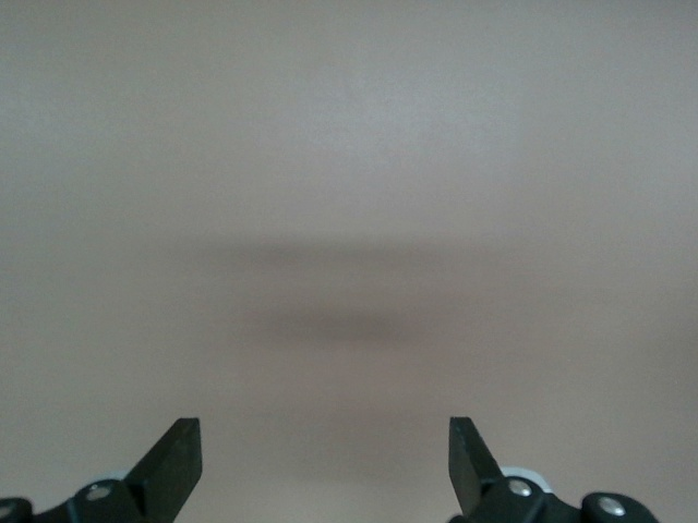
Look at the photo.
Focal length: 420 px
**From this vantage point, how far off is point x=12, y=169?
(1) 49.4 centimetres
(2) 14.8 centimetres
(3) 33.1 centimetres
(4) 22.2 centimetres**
1

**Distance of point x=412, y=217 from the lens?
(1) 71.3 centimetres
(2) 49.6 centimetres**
2

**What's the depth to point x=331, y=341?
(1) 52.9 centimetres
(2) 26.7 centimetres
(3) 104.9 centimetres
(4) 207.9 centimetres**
1

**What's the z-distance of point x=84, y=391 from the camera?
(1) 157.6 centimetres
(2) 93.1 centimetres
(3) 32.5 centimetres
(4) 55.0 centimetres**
4

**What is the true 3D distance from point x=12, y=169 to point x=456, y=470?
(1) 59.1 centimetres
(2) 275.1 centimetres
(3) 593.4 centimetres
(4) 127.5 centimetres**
1

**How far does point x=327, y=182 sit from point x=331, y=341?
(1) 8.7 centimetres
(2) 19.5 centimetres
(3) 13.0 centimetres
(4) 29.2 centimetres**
2

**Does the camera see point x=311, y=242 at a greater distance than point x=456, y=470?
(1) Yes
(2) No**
1

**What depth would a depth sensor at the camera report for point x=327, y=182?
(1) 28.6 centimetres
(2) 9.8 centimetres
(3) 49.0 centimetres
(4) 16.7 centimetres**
3

